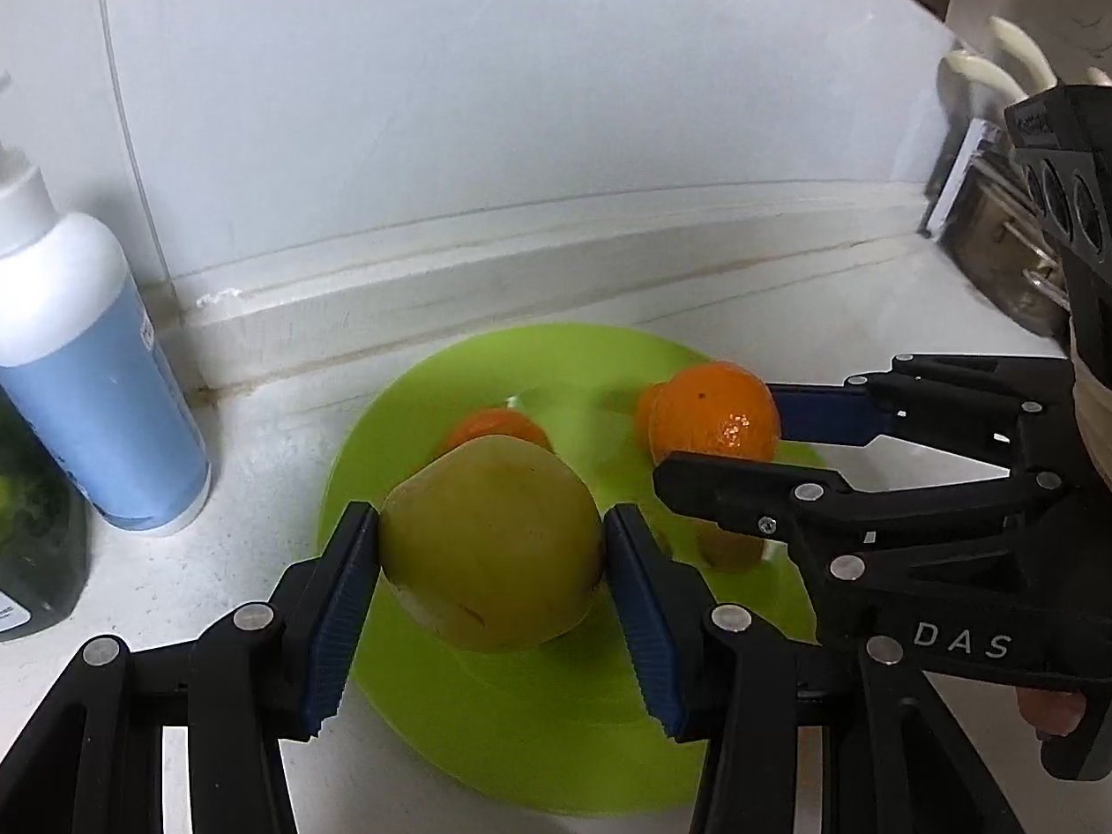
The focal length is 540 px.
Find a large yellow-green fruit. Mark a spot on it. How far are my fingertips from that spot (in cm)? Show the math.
Where the fingertips would meet: pixel (489, 517), depth ≈ 13.1 cm
Large yellow-green fruit: pixel (489, 541), depth ≈ 9.8 cm
Ahead = object depth - fingertip depth = 9.8 - 13.1 = -3.3 cm
Right of the fingertips ≈ 0.0 cm
Down from the fingertips ≈ -0.4 cm
Distance = √(ahead² + right² + down²) = √((-3.3)² + 0.0² + (-0.4)²) = 3.3 cm
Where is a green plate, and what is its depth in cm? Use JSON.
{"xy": [542, 731], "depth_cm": 14.7}
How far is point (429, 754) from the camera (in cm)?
13.4
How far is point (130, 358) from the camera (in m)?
0.144
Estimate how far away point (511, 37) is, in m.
0.206
